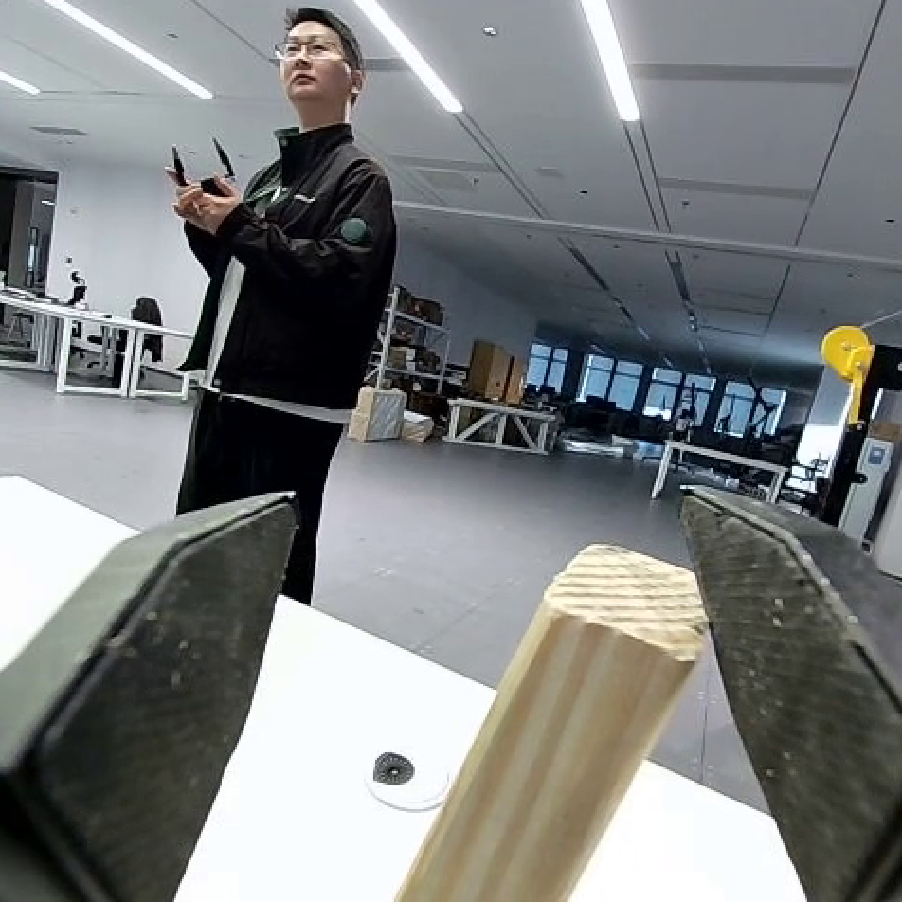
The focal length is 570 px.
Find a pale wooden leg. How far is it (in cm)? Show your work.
Position in the image: (613, 645)
Edges: (491, 711), (629, 778)
Span in pixels = √((629 − 491)² + (778 − 711)²) = 153 px
Physical span ≈ 2.5 cm
Depth = focal length × physical span / span in pixels = 570 × 2.5 / 153 = 9.3 cm
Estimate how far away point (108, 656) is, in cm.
5.5
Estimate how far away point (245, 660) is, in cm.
8.2
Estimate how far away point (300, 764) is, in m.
0.339
